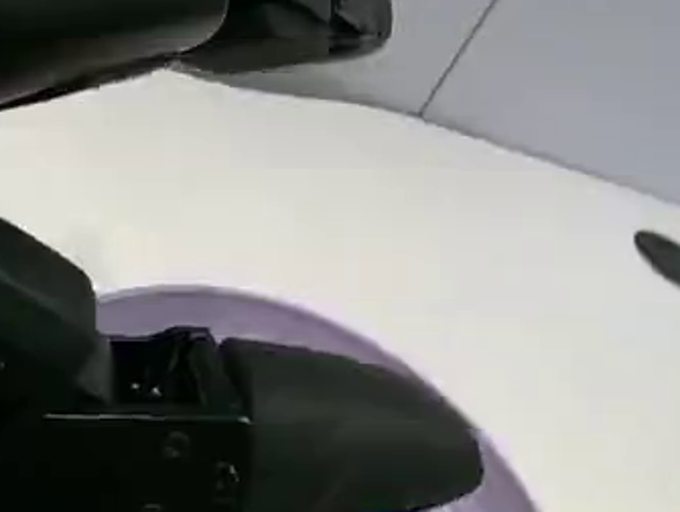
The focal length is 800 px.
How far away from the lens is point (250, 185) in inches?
14.41

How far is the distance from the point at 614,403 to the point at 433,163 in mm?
156

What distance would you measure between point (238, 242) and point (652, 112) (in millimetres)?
274

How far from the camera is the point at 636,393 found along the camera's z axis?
1.276ft

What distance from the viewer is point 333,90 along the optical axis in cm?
44.0

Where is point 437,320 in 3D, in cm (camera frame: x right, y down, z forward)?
(4.2, 2.8, 36.1)

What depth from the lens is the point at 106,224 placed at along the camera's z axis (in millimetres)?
310

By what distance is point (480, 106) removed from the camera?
0.460 m

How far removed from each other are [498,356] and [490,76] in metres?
0.164

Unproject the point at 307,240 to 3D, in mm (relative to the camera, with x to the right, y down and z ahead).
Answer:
(-15, -7, 356)

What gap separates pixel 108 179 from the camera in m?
0.328

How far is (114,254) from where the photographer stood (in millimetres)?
299

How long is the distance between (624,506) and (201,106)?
0.849ft

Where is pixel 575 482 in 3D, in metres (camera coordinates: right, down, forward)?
(0.091, 0.089, 0.327)

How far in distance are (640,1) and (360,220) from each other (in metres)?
0.183

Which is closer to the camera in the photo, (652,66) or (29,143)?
(29,143)

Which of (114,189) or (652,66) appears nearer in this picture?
(114,189)

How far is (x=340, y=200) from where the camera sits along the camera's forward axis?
387mm

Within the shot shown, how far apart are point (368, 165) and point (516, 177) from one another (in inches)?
4.32

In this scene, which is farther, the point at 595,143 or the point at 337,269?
the point at 595,143

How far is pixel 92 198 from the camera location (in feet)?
1.038
